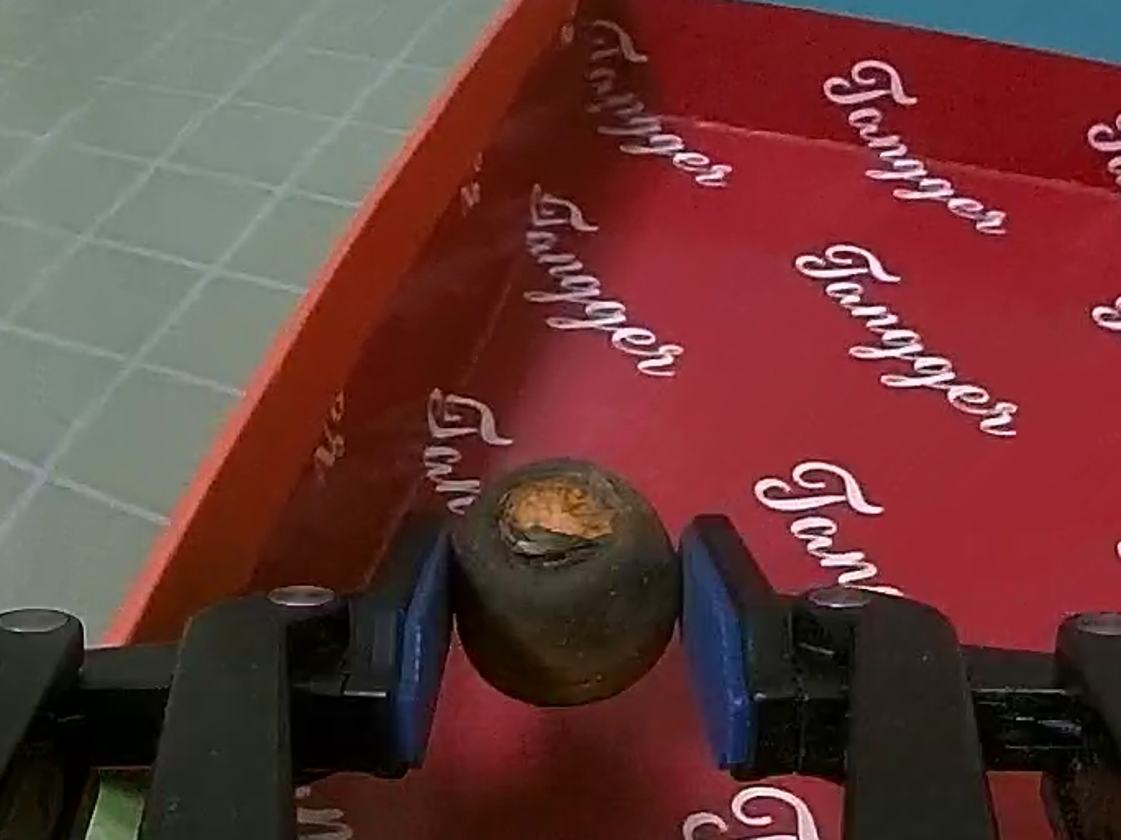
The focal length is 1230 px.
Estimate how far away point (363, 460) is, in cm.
18.8
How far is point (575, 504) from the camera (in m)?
0.132
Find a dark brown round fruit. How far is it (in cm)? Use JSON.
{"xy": [565, 601], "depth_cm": 12.7}
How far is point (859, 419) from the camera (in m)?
0.231
